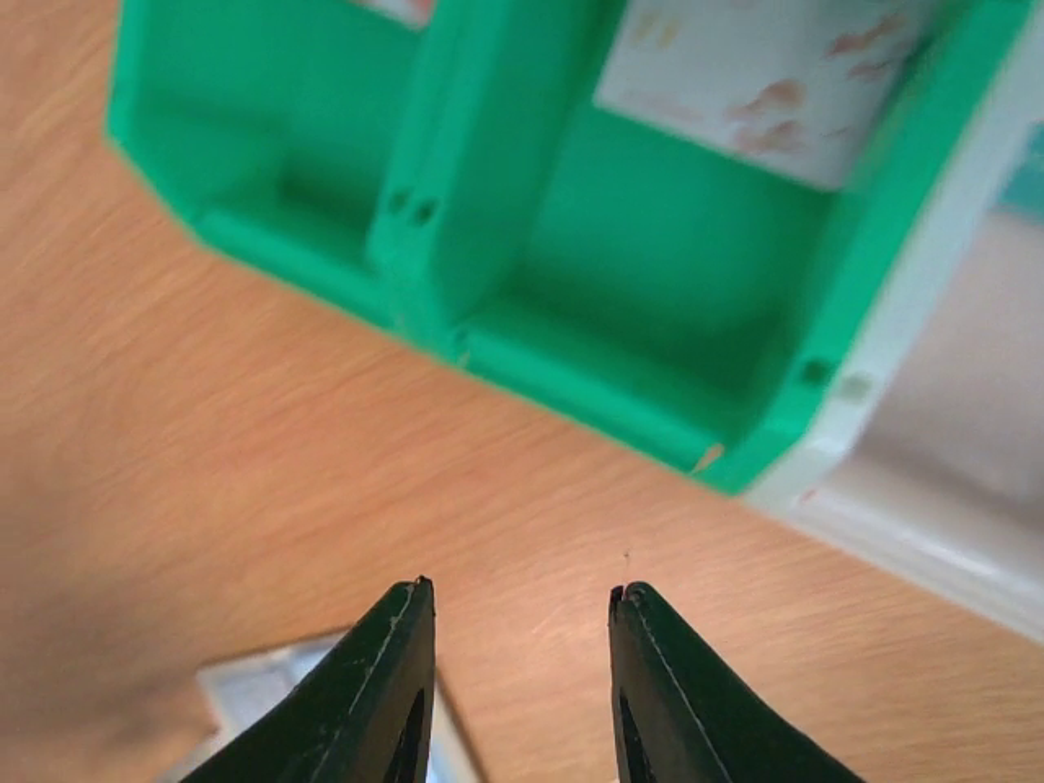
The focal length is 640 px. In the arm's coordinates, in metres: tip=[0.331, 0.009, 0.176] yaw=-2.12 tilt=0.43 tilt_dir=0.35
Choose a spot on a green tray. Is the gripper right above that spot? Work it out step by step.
Green tray: at (433, 178)
Where the gripper would land: (651, 425)
Error right in the picture ≈ -0.056 m
Error up in the picture ≈ 0.075 m
Picture right, in the arm's axes = (cos(yaw), sin(yaw)) = (cos(-2.12), sin(-2.12)) = (-0.522, -0.853)
Picture up, in the arm's axes = (-sin(yaw), cos(yaw)) = (0.853, -0.522)
Move = error right · picture right + error up · picture up = -0.056 · (-0.522, -0.853) + 0.075 · (0.853, -0.522) = (0.093, 0.009) m
New position = tip + move = (0.331, 0.009) + (0.093, 0.009) = (0.424, 0.018) m
Distance to move = √(0.093² + 0.009²) = 0.093 m
Lined up (within 0.02 m)? 0.093 ≥ 0.02, so no
